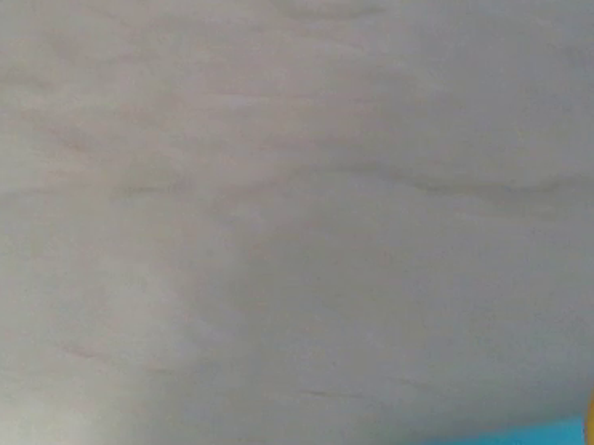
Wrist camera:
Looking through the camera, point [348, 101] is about 36.0 centimetres away.
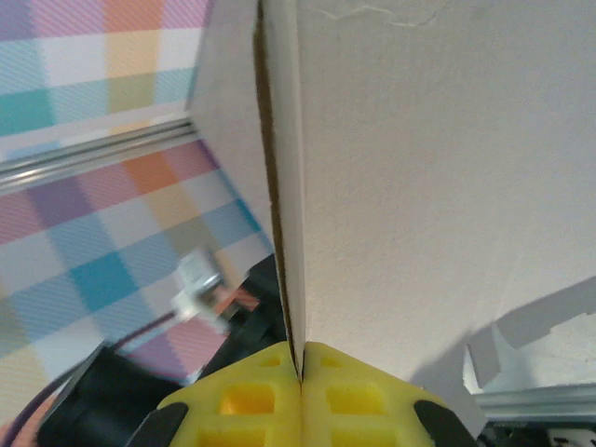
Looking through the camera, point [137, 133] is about 76.3 centimetres away.
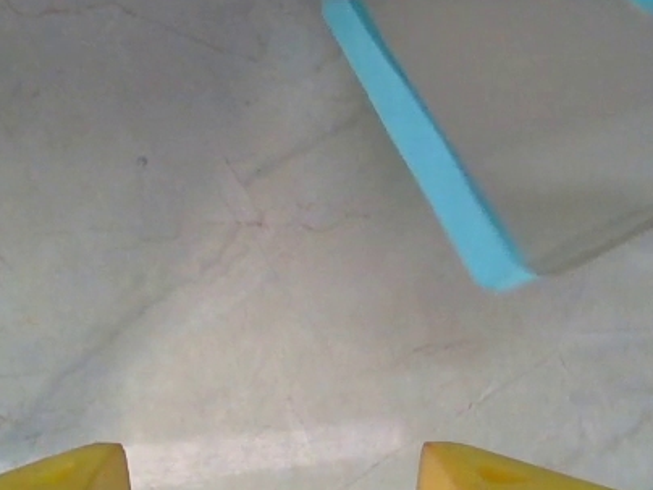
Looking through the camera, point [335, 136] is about 27.5 centimetres away.
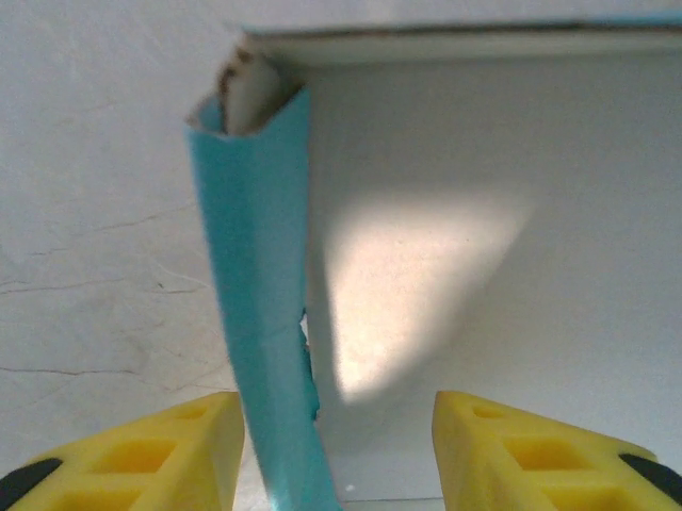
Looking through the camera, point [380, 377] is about 13.4 centimetres away.
